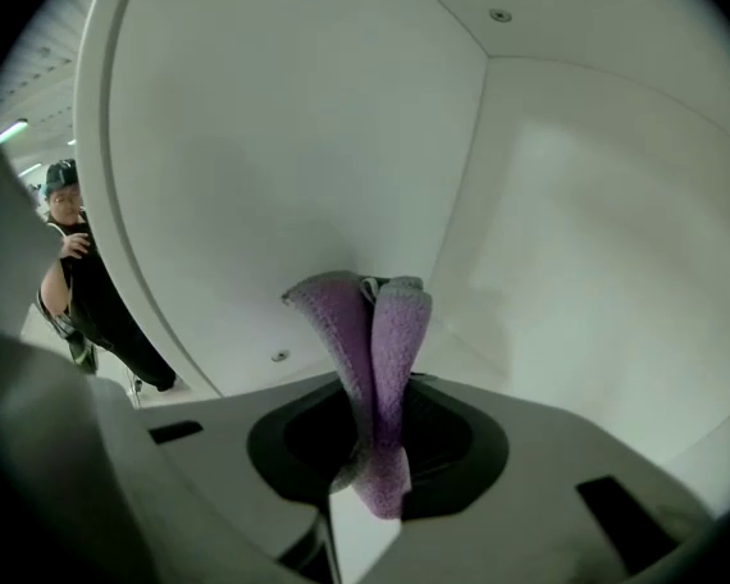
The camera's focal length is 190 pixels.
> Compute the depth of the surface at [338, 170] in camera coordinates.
9.5cm
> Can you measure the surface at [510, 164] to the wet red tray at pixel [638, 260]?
wet red tray not visible
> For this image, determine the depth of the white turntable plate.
no white turntable plate in this image
